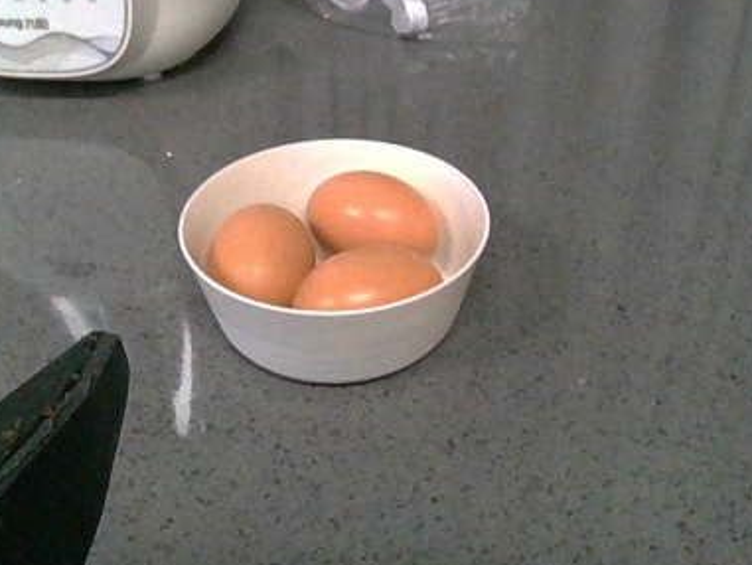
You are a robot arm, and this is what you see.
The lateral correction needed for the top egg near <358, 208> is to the left.
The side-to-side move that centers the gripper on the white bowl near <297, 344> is 3.2 centimetres left.
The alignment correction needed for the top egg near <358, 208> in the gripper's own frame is 1.2 centimetres left and 10.3 centimetres down.
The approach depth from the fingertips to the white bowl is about 12.6 centimetres.
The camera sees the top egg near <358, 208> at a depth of 32.3 centimetres.
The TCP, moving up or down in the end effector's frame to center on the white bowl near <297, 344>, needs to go 11.2 centimetres down.
